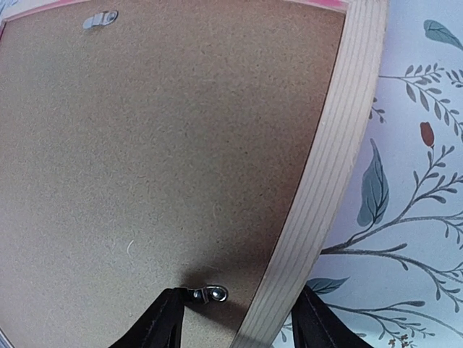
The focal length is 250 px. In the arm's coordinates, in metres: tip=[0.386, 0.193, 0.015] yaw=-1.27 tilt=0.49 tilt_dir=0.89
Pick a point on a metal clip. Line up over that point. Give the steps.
Metal clip: at (103, 18)
Spot straight below the gripper: (237, 296)
Gap right in the image ≈ -0.074 m
Gap up in the image ≈ 0.141 m
Image right, in the arm's axes = (cos(yaw), sin(yaw)) = (cos(-1.27), sin(-1.27)) = (0.296, -0.955)
Image up, in the arm's axes = (-sin(yaw), cos(yaw)) = (0.955, 0.296)
Move = gap right * image right + gap up * image up = -0.074 * (0.296, -0.955) + 0.141 * (0.955, 0.296) = (0.113, 0.112) m
New position = tip + move = (0.386, 0.193) + (0.113, 0.112) = (0.499, 0.305) m
Distance to move = sqrt(0.113^2 + 0.112^2) = 0.159 m
Lined up to begin with (within 0.02 m)? 0.159 >= 0.02, so no
